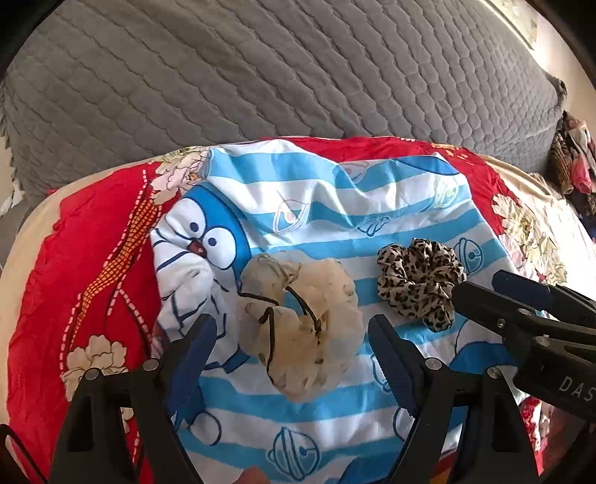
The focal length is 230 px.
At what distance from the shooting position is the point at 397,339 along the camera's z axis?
0.088m

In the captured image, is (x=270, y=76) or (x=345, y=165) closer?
(x=345, y=165)

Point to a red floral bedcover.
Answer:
(85, 260)

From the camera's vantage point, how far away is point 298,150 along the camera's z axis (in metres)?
0.166

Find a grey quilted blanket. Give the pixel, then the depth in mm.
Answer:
(260, 74), 291 mm

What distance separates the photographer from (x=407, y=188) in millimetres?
174

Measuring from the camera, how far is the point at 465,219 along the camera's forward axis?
192 mm

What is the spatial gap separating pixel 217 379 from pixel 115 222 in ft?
0.687

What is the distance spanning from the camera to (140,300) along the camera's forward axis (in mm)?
160

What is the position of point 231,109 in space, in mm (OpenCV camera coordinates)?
(-108, -250, 326)

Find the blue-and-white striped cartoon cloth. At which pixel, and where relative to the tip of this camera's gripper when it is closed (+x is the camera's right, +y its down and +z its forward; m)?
(327, 186), offset (0.027, -0.089, 0.044)

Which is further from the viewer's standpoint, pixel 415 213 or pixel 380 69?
pixel 380 69

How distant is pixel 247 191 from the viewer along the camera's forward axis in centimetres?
15.7

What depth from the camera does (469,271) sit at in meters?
0.177

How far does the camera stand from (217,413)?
11.3 centimetres

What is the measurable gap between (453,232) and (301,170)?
6.64 inches

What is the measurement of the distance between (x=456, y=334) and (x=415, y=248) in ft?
0.281

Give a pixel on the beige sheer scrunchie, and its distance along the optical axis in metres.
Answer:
[301, 320], 0.116 metres

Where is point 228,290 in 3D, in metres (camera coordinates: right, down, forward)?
(-0.052, 0.028, 0.177)

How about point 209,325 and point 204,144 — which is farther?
point 204,144

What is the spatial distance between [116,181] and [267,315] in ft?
0.970
